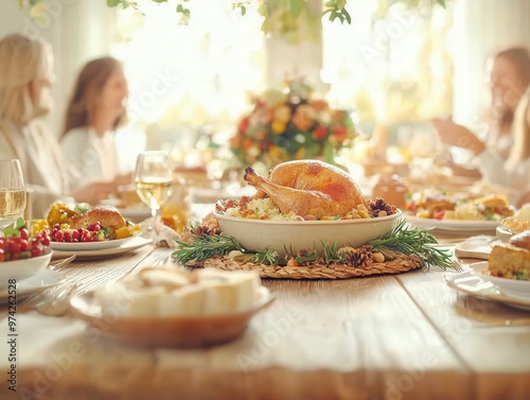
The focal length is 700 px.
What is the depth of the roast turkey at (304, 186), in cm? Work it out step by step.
Opposite edges: (249, 184), (356, 184)
Real size ≈ 21.6 cm
Size in the image = 356 - 249 = 107 px
Depth = focal length × real size / size in the image = 700 × 21.6 / 107 = 141.3 cm
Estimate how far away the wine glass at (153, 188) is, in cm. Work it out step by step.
Opposite edges: (153, 150), (153, 217)
Real size ≈ 16.5 cm
Size in the image = 217 - 150 = 67 px
Depth = focal length × real size / size in the image = 700 × 16.5 / 67 = 172.4 cm
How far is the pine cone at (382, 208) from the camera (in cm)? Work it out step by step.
Opposite edges: (369, 208), (397, 208)
Real size ≈ 5.8 cm
Size in the image = 397 - 369 = 28 px
Depth = focal length × real size / size in the image = 700 × 5.8 / 28 = 145.0 cm
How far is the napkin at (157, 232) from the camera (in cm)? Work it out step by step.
Opposite edges: (143, 221), (176, 246)
Real size ≈ 10.3 cm
Size in the image = √((176 - 143)² + (246 - 221)²) = 41 px
Depth = focal length × real size / size in the image = 700 × 10.3 / 41 = 175.9 cm
